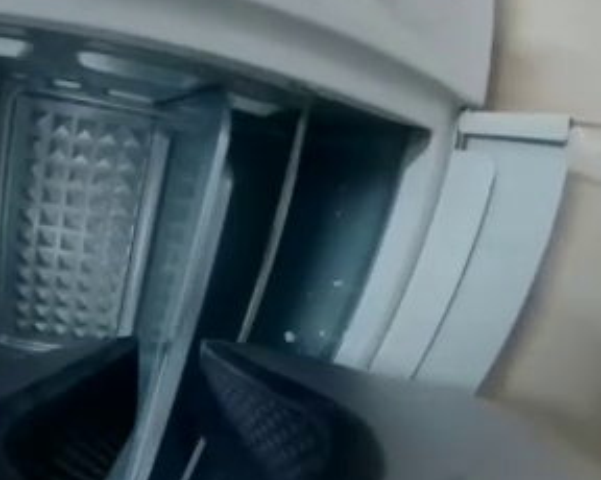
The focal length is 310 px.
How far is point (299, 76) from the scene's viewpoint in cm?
6.8

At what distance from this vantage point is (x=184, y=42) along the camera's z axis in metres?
0.052

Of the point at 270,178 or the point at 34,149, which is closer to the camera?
the point at 270,178

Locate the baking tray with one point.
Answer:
(186, 222)

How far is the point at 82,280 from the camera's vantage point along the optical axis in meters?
0.268

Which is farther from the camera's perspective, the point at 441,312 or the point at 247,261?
the point at 247,261

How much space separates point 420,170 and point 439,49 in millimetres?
36

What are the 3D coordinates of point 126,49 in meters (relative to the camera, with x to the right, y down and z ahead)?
(-0.037, -0.044, 0.056)

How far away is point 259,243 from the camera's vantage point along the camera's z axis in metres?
0.151

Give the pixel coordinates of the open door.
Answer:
(503,222)

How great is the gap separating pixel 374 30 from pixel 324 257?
9.0cm

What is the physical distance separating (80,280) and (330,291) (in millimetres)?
266

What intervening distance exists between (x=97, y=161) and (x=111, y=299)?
14.9 centimetres

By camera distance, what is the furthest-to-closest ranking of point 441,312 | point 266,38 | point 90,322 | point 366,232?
point 90,322 > point 366,232 > point 441,312 > point 266,38

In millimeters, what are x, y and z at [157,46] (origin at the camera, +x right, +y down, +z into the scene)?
(-28, -41, 54)

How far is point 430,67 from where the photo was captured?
0.077 metres

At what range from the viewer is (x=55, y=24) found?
0.039m

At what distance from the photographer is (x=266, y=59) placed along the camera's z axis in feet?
0.203

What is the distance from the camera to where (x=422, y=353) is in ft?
0.327
